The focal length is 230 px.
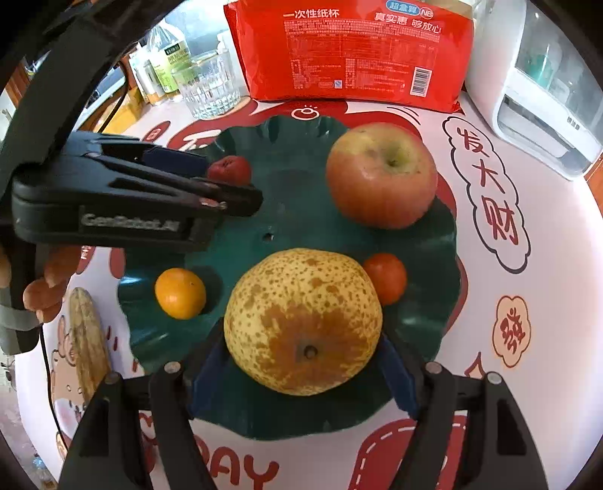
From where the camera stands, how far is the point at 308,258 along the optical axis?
0.091m

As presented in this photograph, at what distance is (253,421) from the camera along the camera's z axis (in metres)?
0.097

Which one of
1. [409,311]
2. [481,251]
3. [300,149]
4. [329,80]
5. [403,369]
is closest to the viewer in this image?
[403,369]

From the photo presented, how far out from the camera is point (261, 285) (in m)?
0.084

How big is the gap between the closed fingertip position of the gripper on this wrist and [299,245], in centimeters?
5.0

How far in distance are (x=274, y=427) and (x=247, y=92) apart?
1.236 ft

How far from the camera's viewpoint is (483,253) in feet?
0.468

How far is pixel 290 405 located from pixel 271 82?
1.023ft

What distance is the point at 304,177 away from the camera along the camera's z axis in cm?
17.3

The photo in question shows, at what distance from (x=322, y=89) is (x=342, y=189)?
0.631ft

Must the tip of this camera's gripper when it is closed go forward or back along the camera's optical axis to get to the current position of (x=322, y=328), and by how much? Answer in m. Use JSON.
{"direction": "back", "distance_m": 0.050}

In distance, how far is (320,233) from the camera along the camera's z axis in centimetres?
15.3

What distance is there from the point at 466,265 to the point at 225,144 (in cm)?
22.6

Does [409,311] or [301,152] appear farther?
[301,152]

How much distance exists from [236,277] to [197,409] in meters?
0.096

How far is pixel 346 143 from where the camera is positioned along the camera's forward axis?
0.114 metres

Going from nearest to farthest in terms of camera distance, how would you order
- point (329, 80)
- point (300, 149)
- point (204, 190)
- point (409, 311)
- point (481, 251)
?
point (204, 190), point (409, 311), point (481, 251), point (300, 149), point (329, 80)

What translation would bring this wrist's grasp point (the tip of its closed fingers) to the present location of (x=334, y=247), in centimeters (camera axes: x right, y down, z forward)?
(2.0, -4.4, 1.9)

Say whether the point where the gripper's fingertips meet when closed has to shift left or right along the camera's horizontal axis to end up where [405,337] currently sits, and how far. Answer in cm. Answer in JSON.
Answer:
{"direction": "right", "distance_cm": 5.4}

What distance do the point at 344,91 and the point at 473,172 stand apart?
0.572 feet

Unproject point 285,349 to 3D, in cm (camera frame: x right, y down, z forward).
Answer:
(-0.6, 3.2, 7.8)

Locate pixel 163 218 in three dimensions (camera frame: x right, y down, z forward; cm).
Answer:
(-5.0, -1.5, 7.2)

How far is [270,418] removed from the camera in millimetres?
98

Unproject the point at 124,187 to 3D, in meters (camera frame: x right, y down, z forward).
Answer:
(-0.066, -0.026, 0.063)

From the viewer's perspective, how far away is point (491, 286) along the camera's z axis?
5.17 inches

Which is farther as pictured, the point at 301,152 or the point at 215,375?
the point at 301,152

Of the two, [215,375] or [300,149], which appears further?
[300,149]
